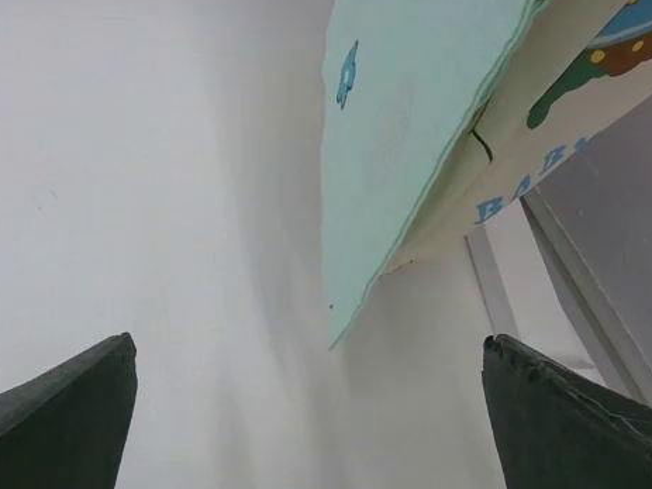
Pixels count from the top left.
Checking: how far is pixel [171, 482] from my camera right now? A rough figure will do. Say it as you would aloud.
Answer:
Twenty-two centimetres
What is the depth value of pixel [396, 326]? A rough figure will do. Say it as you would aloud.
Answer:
Thirty centimetres
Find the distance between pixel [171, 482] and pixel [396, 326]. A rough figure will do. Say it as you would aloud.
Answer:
Thirteen centimetres
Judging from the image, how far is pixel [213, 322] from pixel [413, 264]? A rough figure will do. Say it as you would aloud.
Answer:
Twelve centimetres
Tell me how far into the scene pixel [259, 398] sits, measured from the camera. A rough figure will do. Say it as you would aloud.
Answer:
Twenty-five centimetres
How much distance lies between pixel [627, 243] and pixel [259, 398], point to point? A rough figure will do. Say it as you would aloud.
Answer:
Twenty-seven centimetres
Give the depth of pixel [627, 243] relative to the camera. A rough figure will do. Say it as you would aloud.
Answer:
Forty centimetres
